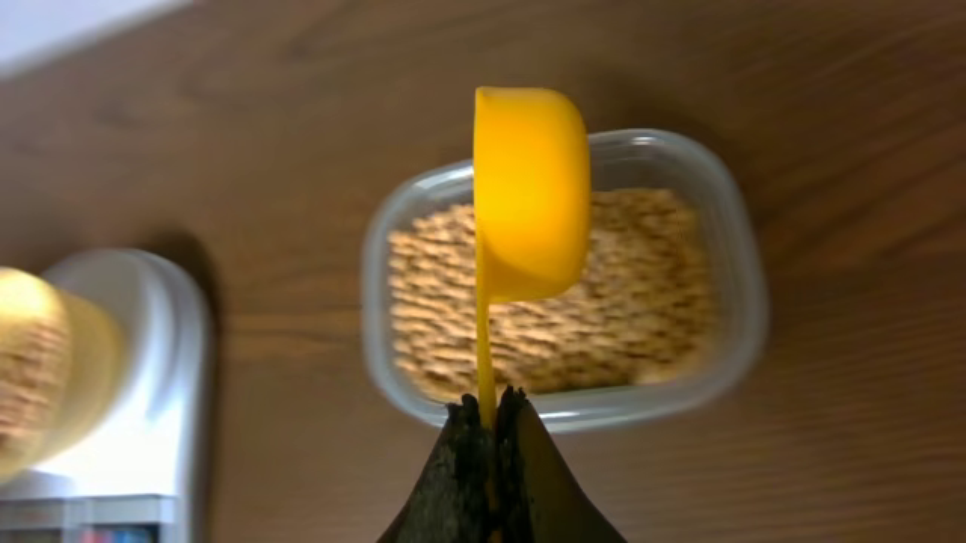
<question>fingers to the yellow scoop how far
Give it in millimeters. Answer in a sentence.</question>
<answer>Measured at the fingertips, my distance to the yellow scoop is 67 mm.</answer>
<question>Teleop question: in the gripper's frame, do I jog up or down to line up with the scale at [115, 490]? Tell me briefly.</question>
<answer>Move the gripper down.</answer>
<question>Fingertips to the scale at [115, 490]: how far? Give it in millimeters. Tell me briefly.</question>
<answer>The scale lies roughly 314 mm from the fingertips.</answer>
